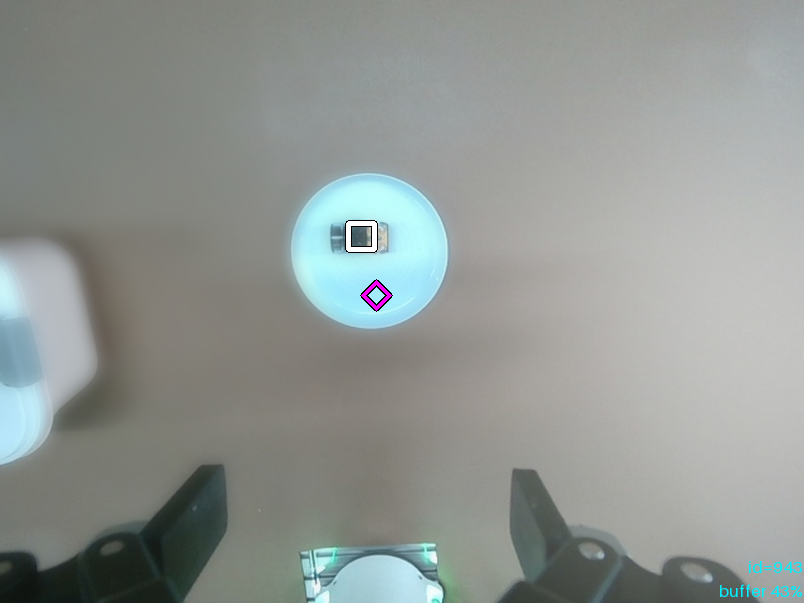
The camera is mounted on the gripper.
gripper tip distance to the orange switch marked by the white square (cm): 42
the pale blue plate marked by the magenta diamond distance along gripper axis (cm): 45
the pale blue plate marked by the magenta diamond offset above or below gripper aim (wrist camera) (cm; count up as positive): 2
